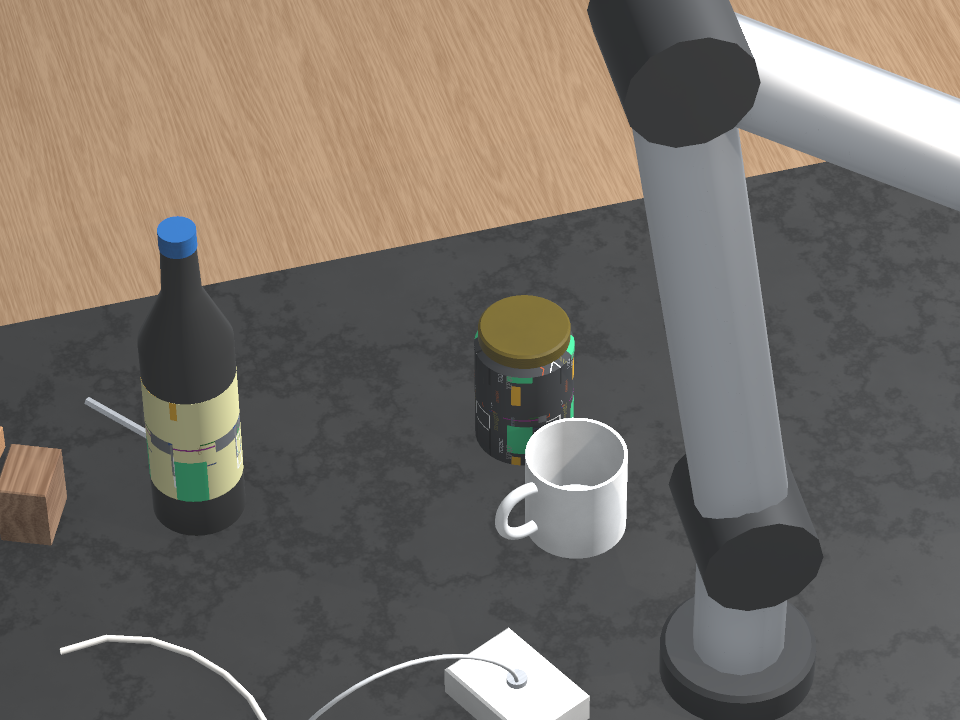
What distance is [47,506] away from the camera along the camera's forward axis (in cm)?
310.5

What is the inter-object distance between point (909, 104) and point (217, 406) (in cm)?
70.8

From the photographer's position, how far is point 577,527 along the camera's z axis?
3096 mm

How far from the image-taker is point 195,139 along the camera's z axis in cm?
468.7

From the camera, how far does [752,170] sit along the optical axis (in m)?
4.639

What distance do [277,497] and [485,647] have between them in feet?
0.847

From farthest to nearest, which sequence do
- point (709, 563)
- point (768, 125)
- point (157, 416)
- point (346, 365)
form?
point (346, 365)
point (157, 416)
point (709, 563)
point (768, 125)

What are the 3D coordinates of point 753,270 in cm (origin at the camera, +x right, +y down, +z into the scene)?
(19.1, -6.3, 270.8)

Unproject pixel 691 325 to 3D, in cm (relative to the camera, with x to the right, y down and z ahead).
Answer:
(14.9, -2.4, 272.0)

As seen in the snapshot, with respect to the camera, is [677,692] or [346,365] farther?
[346,365]

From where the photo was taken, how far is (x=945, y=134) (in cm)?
259.2

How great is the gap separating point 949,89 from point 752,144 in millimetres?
266

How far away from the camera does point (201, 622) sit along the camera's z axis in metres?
3.075

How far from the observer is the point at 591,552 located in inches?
122.80

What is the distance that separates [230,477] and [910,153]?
75.4cm

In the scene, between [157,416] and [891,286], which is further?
[891,286]

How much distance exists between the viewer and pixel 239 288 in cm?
335.4

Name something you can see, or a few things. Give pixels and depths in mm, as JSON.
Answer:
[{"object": "block", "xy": [31, 494], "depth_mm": 3097}, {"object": "mug", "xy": [571, 489], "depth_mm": 3068}]
